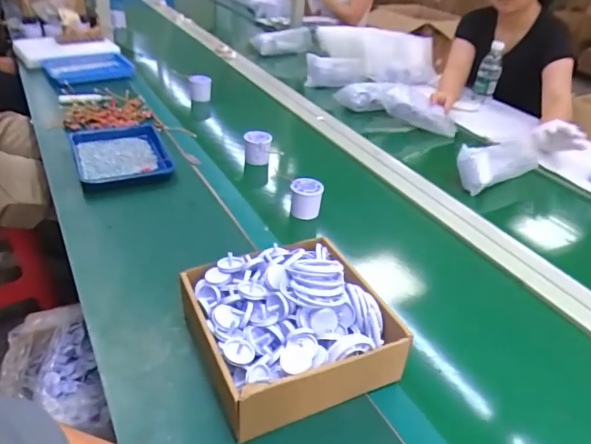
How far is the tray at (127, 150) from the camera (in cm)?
91.7
